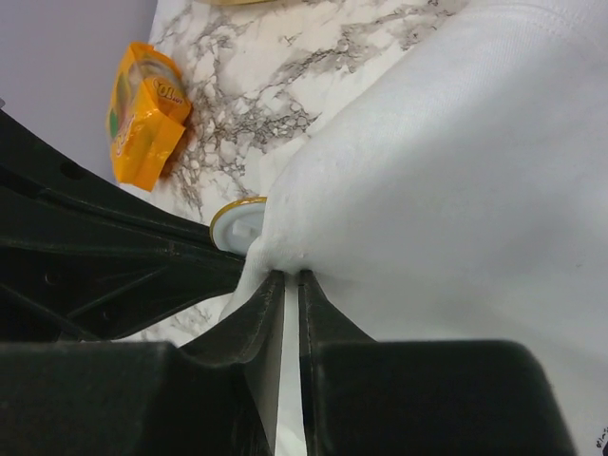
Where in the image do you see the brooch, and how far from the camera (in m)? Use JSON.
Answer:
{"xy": [235, 223], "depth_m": 0.135}

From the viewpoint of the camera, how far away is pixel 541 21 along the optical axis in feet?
0.502

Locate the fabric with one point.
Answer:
(427,189)

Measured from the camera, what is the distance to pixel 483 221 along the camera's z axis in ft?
0.574

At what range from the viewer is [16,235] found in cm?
11.8

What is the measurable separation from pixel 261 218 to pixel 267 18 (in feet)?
1.048

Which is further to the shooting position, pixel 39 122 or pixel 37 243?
pixel 39 122

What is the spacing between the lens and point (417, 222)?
0.185 metres

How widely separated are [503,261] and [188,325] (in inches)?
13.73

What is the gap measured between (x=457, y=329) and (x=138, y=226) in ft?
0.522

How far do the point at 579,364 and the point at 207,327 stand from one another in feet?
1.070

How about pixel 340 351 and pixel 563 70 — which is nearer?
pixel 340 351

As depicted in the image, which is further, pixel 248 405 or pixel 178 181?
pixel 178 181

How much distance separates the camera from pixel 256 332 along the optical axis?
0.283 feet

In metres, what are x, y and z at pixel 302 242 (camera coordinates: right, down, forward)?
(-0.001, 0.005, 0.142)

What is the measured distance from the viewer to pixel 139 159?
478mm

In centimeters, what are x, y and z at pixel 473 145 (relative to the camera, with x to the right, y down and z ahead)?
(7.5, -3.8, 16.7)

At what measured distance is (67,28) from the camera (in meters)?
0.613

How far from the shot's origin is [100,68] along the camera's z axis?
656 millimetres
